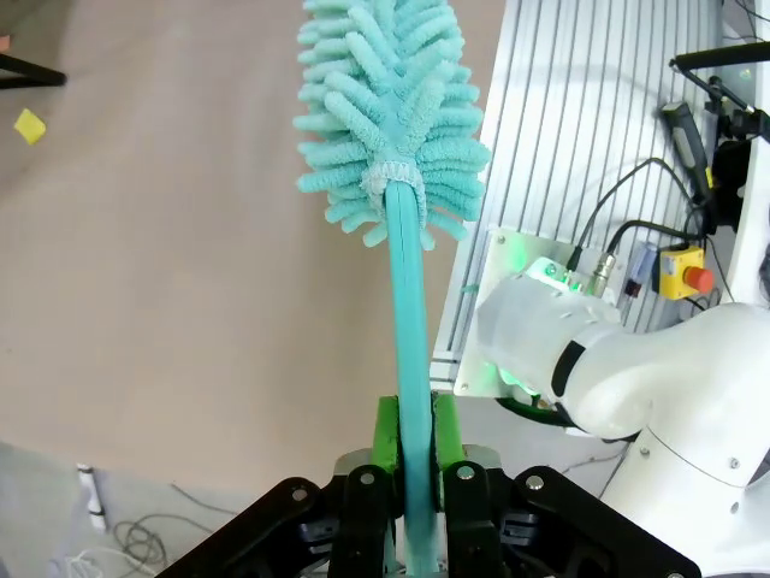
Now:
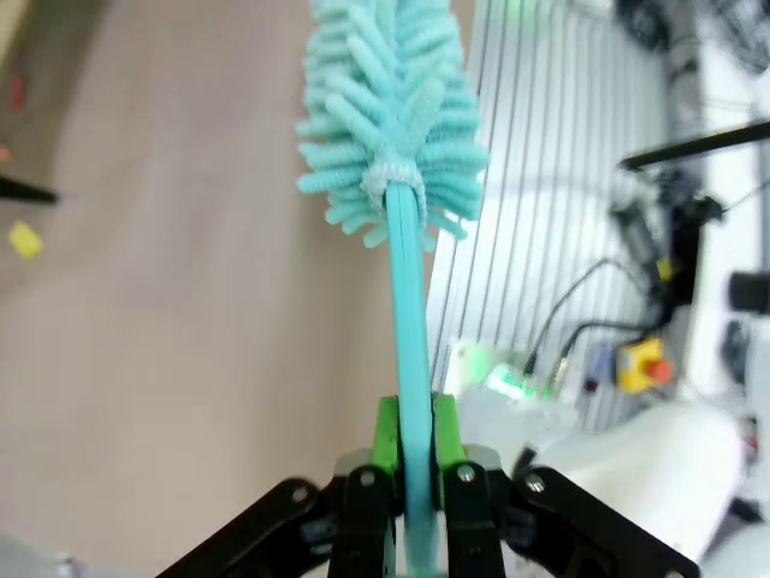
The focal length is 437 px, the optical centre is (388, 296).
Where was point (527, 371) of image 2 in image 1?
[570, 266]
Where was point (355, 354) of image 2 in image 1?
hidden
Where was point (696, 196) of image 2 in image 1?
[745, 108]
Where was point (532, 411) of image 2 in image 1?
[575, 305]
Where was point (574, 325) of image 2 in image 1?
[619, 223]
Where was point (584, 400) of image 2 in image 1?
[625, 302]
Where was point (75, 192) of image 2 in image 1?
[82, 69]
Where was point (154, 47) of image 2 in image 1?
out of view
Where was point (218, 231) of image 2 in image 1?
[242, 96]
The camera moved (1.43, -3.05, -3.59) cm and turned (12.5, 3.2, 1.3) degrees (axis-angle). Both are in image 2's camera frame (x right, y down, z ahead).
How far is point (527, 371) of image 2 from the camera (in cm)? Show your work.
Same point in image 1: (570, 266)
Lens distortion: too large to triangulate
Depth by eye ≈ 57.8 cm
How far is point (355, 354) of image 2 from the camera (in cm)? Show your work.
Same point in image 1: hidden, so can't triangulate
Depth by eye ≈ 42.5 cm
